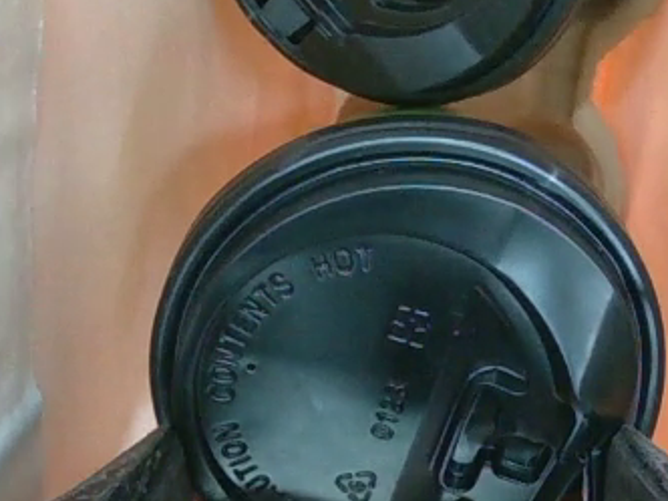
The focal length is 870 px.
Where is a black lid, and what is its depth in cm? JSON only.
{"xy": [409, 335], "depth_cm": 13.6}
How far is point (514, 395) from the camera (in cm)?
13.7
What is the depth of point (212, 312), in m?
0.135
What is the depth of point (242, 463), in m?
0.142
